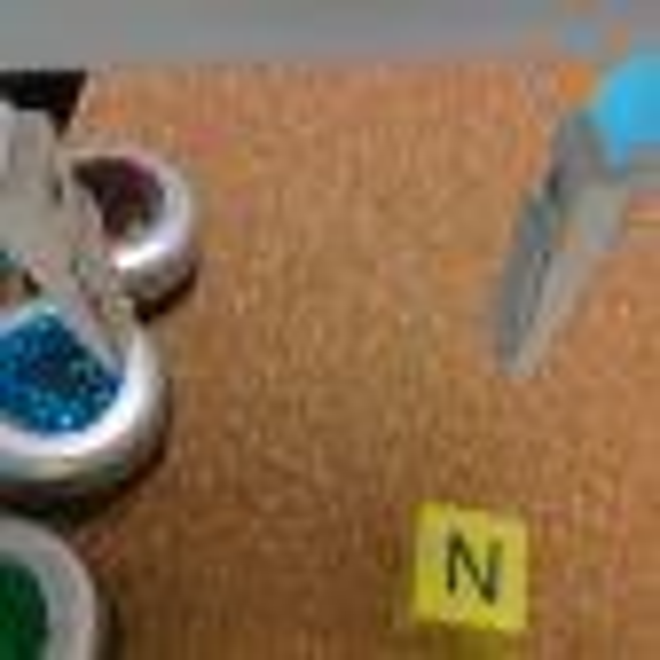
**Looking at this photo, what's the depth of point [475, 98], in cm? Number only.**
41.0

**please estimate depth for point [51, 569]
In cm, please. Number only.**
23.9

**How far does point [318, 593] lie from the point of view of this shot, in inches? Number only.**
11.0

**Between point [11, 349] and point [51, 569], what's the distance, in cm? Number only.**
6.9

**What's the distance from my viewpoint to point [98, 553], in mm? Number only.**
277

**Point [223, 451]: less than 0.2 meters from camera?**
nope

